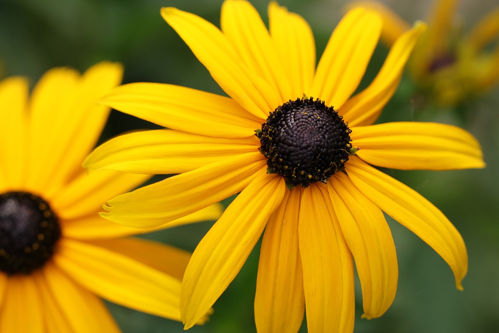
how far apart the bright yellow ray petal @ (165,152) and the flower disc florets @ (305,141)
-> 0.024 m
What depth does the camera see the bright yellow ray petal @ (165,152) at?
A: 0.124 m B: 0.185 m C: 0.084 m
-> A
What distance separates the flower disc florets @ (305,141) from the camera?
A: 0.049 m B: 0.125 m C: 0.031 m D: 0.078 m
-> B
